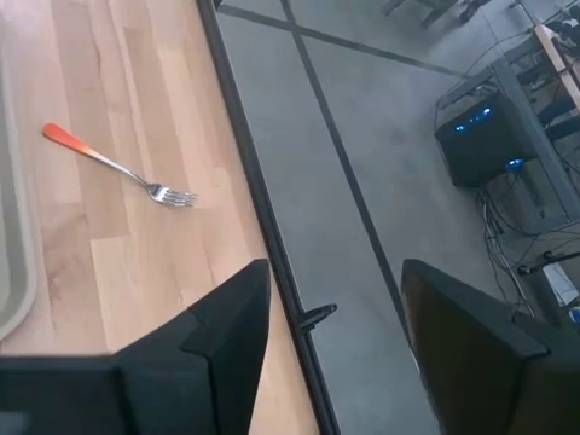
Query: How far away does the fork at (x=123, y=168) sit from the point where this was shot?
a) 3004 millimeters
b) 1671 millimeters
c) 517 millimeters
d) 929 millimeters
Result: c
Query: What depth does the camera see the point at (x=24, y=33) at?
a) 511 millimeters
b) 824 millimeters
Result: a
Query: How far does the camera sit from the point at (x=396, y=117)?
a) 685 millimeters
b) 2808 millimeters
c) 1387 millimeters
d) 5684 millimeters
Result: b
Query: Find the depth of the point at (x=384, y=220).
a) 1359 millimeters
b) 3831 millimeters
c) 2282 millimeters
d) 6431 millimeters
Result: c
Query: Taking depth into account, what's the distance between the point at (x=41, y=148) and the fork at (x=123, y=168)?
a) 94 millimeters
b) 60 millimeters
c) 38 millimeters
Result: a
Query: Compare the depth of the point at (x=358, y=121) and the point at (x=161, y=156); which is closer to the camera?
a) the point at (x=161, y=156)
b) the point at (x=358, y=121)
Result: a
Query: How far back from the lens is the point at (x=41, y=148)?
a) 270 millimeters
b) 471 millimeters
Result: b
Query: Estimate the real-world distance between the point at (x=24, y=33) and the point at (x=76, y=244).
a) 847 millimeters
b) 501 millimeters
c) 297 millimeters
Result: c
